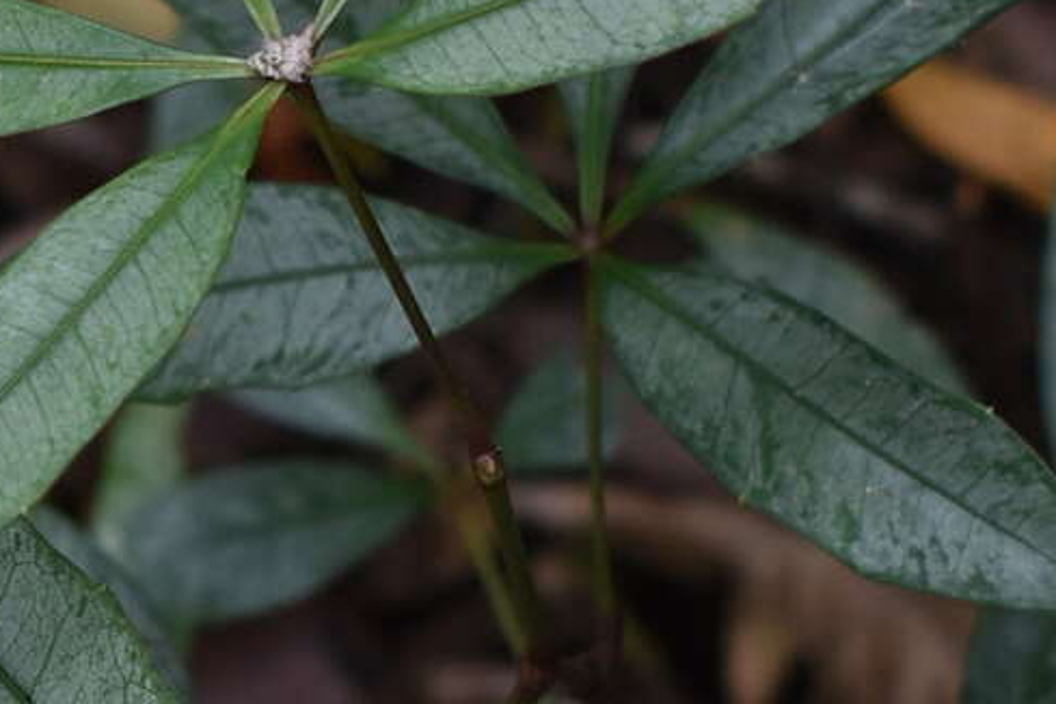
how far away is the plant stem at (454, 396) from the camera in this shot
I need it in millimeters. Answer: It's about 298 mm away.
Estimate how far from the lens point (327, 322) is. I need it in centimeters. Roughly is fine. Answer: 32 cm or so.
